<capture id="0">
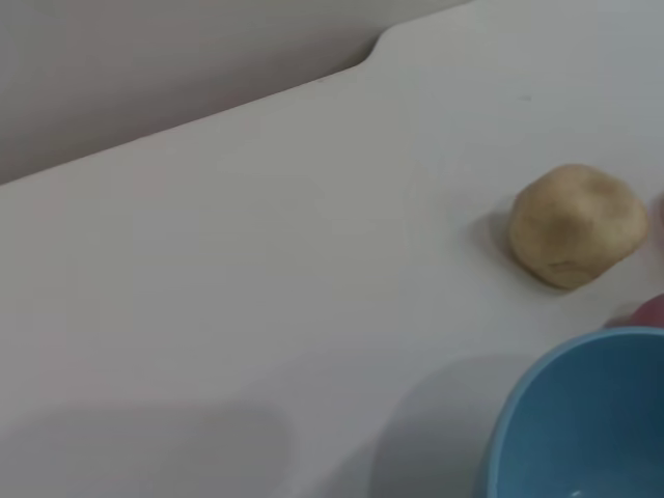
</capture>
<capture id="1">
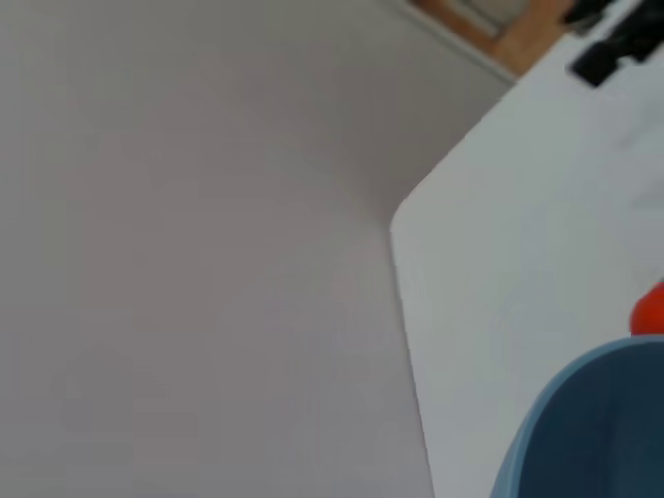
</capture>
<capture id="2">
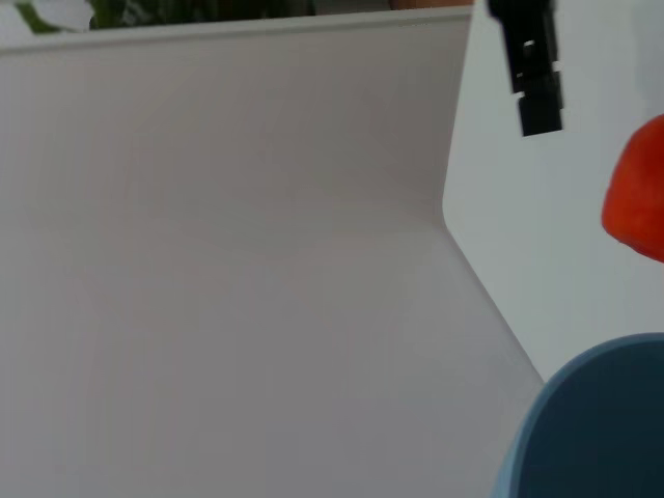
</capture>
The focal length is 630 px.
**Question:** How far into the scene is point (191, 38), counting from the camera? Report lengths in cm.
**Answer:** 117.8 centimeters

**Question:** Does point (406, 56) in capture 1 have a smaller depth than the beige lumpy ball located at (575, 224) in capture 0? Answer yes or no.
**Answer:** No

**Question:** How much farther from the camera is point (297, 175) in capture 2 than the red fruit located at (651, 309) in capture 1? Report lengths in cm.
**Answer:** 49.5 centimeters

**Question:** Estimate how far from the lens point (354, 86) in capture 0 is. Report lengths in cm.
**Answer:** 40.1 centimeters

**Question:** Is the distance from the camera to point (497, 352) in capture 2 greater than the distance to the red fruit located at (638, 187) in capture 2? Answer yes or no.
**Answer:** Yes

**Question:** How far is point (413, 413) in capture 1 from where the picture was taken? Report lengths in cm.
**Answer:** 54.6 centimeters

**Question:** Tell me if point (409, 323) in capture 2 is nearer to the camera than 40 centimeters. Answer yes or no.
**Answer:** No

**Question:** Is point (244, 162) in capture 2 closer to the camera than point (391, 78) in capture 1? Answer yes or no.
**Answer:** Yes

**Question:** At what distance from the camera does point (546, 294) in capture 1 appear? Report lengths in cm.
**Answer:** 47.2 centimeters

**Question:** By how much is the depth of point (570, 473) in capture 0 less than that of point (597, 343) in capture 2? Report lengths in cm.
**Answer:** 22.3 centimeters

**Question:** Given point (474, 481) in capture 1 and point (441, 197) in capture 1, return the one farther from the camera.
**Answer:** Point (441, 197) in capture 1

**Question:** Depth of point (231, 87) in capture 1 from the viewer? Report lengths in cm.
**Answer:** 69.8 centimeters

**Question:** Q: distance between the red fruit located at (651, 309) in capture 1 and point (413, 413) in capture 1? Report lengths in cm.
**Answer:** 26.2 centimeters

